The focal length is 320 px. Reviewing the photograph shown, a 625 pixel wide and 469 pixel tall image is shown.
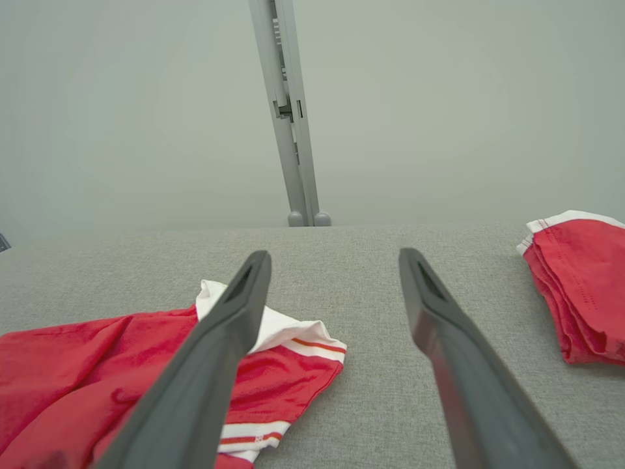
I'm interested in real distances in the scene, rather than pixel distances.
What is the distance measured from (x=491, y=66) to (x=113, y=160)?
34.54 inches

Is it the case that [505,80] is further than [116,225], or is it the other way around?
[116,225]

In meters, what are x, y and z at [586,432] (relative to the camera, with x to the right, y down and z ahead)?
(0.176, 0.127, 0.194)

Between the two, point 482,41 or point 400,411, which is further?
point 482,41

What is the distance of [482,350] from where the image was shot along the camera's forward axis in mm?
72

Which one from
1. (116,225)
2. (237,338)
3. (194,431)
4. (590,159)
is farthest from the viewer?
(116,225)

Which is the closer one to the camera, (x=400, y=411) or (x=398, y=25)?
(x=400, y=411)

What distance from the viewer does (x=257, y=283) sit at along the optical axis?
0.312 feet

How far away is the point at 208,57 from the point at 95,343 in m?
0.590

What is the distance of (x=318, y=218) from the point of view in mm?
793

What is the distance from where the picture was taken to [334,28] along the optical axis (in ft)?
1.900

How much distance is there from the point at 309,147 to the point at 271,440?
598mm

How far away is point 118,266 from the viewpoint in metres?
0.443

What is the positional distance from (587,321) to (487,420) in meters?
0.232

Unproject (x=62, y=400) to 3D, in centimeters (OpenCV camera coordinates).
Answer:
(-17.2, 11.4, 21.9)

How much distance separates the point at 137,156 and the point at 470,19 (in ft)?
2.555

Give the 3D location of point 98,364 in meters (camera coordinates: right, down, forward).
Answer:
(-0.187, 0.114, 0.282)

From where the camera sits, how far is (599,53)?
20.44 inches

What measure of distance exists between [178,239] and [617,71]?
801mm

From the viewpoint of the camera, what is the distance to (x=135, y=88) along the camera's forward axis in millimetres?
717

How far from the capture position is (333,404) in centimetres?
23.6

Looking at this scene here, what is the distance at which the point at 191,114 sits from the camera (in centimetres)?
72.9

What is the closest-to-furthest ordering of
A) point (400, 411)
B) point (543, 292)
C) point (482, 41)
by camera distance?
point (400, 411)
point (543, 292)
point (482, 41)
